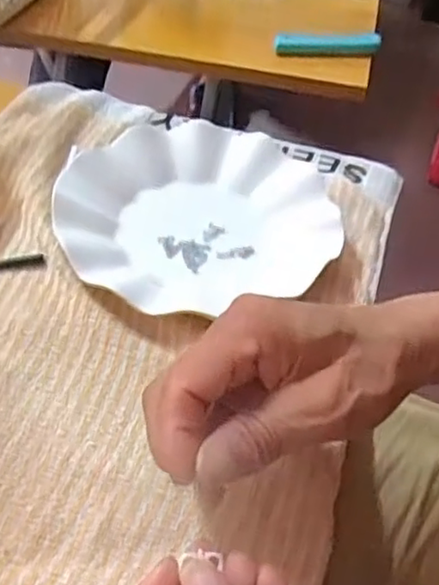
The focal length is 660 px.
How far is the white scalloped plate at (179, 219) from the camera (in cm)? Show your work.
Edge pixels: (51, 219), (341, 219)
Actual size ~ 20.2 cm
Apparent size = 341 - 51 = 290 px
Depth = focal length * actual size / apparent size = 660 * 20.2 / 290 = 46.0 cm
